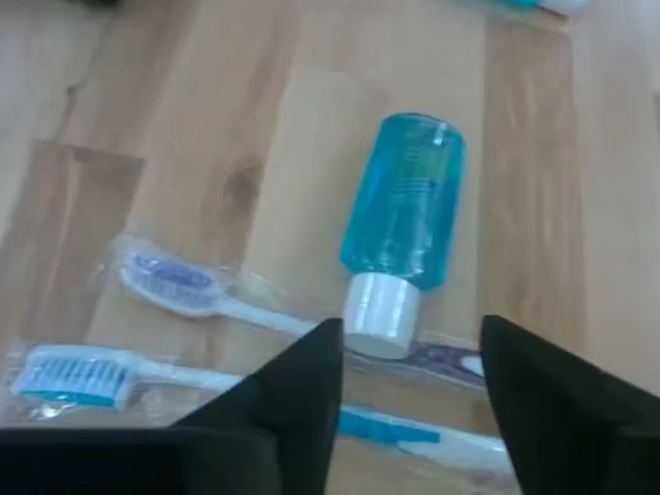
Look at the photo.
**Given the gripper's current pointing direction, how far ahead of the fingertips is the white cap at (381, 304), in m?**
0.026m.

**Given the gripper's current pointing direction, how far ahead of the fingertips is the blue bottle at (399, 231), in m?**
0.043m.

